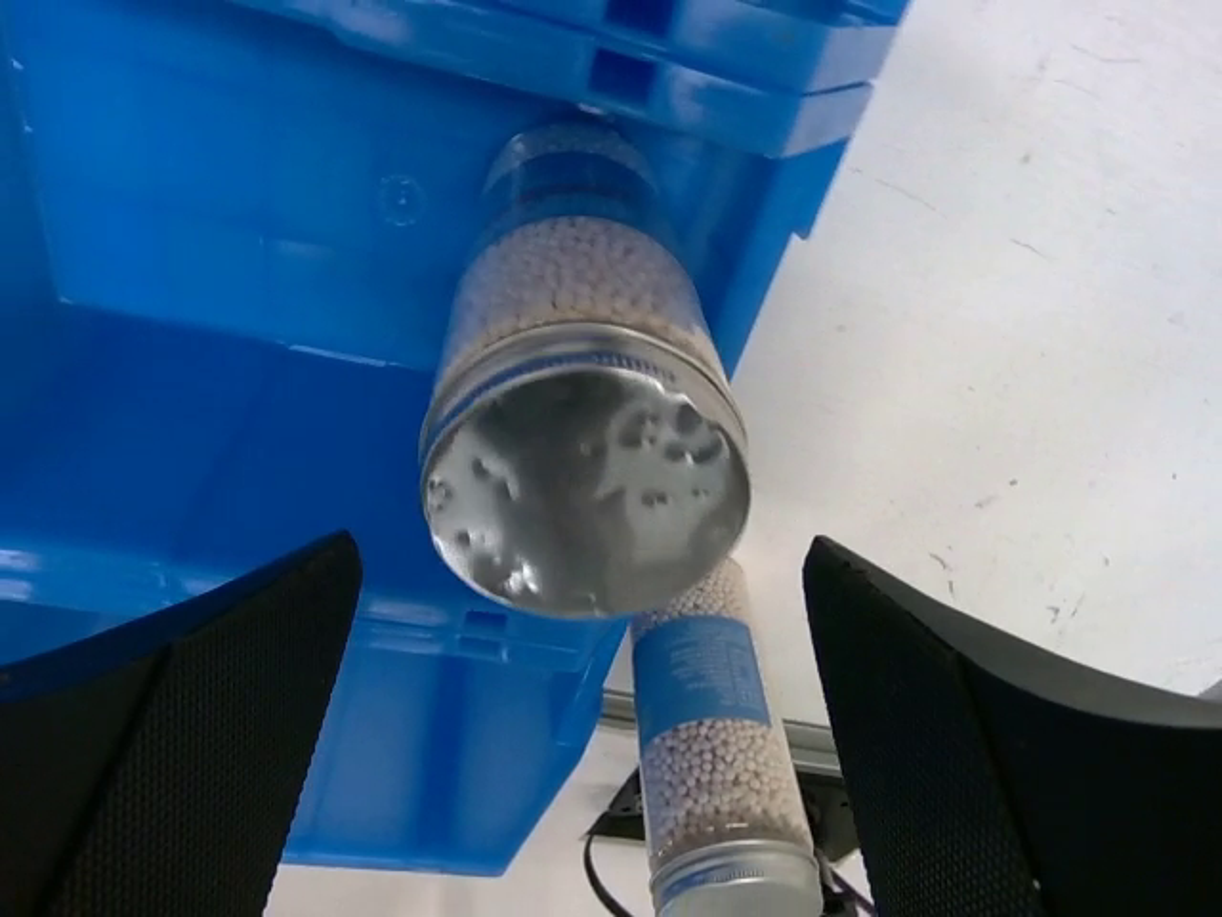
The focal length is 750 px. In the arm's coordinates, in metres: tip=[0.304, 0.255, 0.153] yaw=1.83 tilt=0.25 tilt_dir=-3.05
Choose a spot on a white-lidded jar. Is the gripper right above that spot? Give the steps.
White-lidded jar: pixel (728, 830)
Where the gripper would land: (579, 553)
Error right in the image ≈ 0.045 m
Error up in the image ≈ -0.135 m
Image right, in the arm's axes = (cos(yaw), sin(yaw)) = (cos(1.83), sin(1.83)) = (-0.256, 0.967)
Image up, in the arm's axes = (-sin(yaw), cos(yaw)) = (-0.967, -0.256)
Move = error right × image right + error up × image up = 0.045 × (-0.256, 0.967) + (-0.135) × (-0.967, -0.256) = (0.119, 0.078) m
Target = tip + move = (0.304, 0.255) + (0.119, 0.078) = (0.423, 0.333) m
Distance to move = √(0.119² + 0.078²) = 0.142 m
Lined up (within 0.02 m)? 0.142 ≥ 0.02, so no
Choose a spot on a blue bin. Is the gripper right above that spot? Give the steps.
Blue bin: pixel (239, 209)
Where the gripper would land: (579, 553)
Error right in the image ≈ -0.108 m
Error up in the image ≈ 0.027 m
Image right, in the arm's axes = (cos(yaw), sin(yaw)) = (cos(1.83), sin(1.83)) = (-0.256, 0.967)
Image up, in the arm's axes = (-sin(yaw), cos(yaw)) = (-0.967, -0.256)
Move = error right × image right + error up × image up = -0.108 × (-0.256, 0.967) + 0.027 × (-0.967, -0.256) = (0.002, -0.111) m
Target = tip + move = (0.304, 0.255) + (0.002, -0.111) = (0.306, 0.144) m
Distance to move = √(0.002² + (-0.111)²) = 0.111 m
Lined up (within 0.02 m)? 0.111 ≥ 0.02, so no
